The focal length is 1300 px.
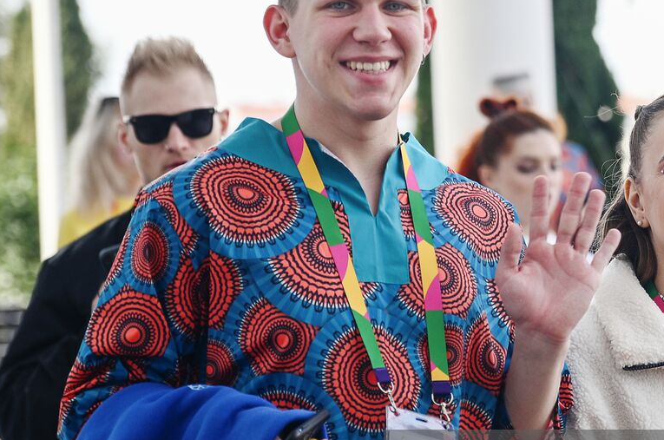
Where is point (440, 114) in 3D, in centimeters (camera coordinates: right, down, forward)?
(86, -84, 1031)

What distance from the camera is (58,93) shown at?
14.2 metres

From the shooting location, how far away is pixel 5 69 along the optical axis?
98.8 ft

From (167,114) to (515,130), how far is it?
1.86m

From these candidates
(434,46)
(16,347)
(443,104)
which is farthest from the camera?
(434,46)

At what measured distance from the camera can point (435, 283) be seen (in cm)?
239

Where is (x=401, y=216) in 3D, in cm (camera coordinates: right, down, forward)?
(13, -1, 248)

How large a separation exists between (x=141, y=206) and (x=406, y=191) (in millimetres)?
507

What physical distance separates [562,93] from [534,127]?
10494 mm

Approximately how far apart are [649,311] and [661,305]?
0.11 m

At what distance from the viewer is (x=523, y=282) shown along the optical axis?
2.43 meters

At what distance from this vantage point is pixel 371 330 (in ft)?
7.58

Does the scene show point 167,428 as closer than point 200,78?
Yes

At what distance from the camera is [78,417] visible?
230cm

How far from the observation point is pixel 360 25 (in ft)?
7.79

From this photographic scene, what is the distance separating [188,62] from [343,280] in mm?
1626

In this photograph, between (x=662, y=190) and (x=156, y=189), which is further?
(x=662, y=190)

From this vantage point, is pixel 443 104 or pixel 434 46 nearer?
pixel 443 104

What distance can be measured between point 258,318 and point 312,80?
0.47 m

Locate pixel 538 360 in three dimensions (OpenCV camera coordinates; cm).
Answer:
(39, 26, 243)

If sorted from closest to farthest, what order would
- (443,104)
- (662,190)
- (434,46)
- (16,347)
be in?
(662,190) < (16,347) < (443,104) < (434,46)

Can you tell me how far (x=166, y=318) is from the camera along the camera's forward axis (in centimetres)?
229

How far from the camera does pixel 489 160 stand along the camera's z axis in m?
5.17
